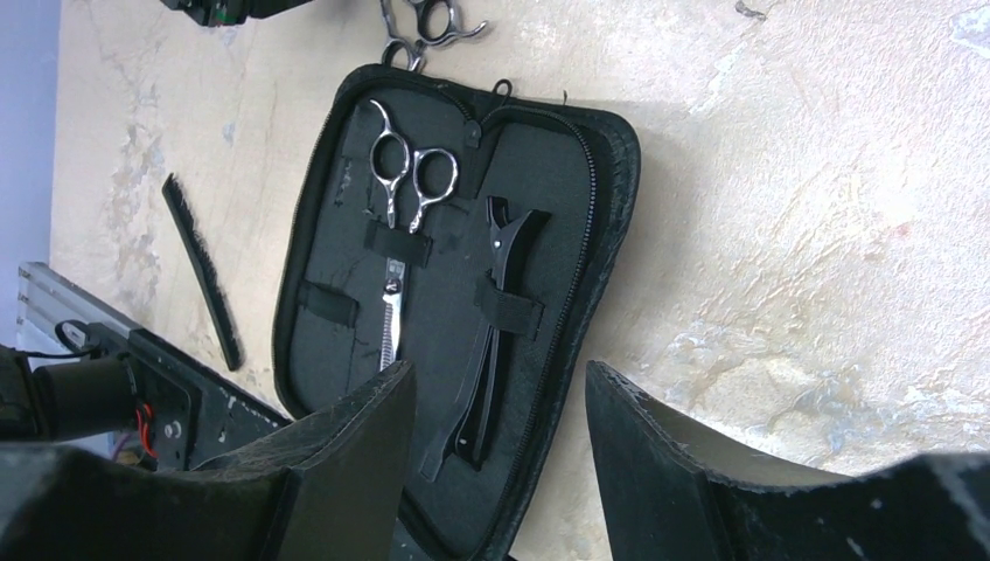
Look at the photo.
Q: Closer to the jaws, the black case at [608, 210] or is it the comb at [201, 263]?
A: black case
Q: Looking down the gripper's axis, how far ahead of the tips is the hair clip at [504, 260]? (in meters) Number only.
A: 0.072
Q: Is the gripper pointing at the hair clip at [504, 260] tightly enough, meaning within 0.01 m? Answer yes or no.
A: no
